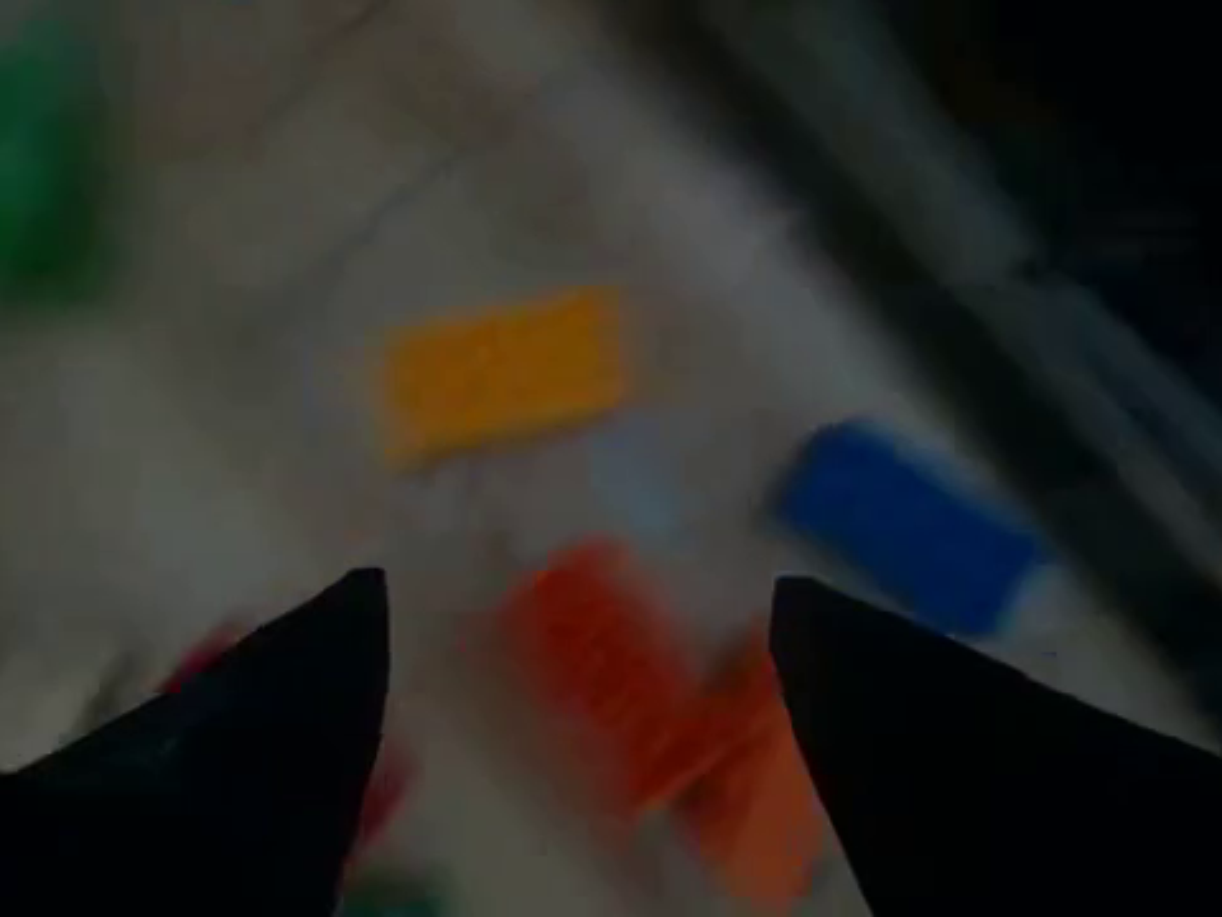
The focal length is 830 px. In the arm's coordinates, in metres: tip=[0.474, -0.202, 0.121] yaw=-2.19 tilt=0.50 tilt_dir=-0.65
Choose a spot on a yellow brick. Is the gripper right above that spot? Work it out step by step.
Yellow brick: pixel (510, 373)
Spot straight below the gripper: (543, 589)
Offset right in the image ≈ -0.009 m
Offset up in the image ≈ 0.055 m
Image right, in the arm's axes = (cos(yaw), sin(yaw)) = (cos(-2.19), sin(-2.19)) = (-0.580, -0.814)
Image up, in the arm's axes = (-sin(yaw), cos(yaw)) = (0.814, -0.580)
Move = offset right · image right + offset up · image up = -0.009 · (-0.580, -0.814) + 0.055 · (0.814, -0.580) = (0.050, -0.025) m
New position = tip + move = (0.474, -0.202) + (0.050, -0.025) = (0.524, -0.227) m
Distance to move = √(0.050² + (-0.025)²) = 0.056 m
Lined up (within 0.02 m)? 0.056 ≥ 0.02, so no
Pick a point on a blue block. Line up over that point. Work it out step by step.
Blue block: pixel (940, 548)
Spot straight below the gripper: (543, 589)
Offset right in the image ≈ 0.106 m
Offset up in the image ≈ 0.011 m
Image right, in the arm's axes = (cos(yaw), sin(yaw)) = (cos(-2.19), sin(-2.19)) = (-0.580, -0.814)
Image up, in the arm's axes = (-sin(yaw), cos(yaw)) = (0.814, -0.580)
Move = offset right · image right + offset up · image up = 0.106 · (-0.580, -0.814) + 0.011 · (0.814, -0.580) = (-0.053, -0.093) m
New position = tip + move = (0.474, -0.202) + (-0.053, -0.093) = (0.421, -0.295) m
Distance to move = √((-0.053)² + (-0.093)²) = 0.107 m
Lined up to begin with (within 0.02 m)? 0.107 ≥ 0.02, so no
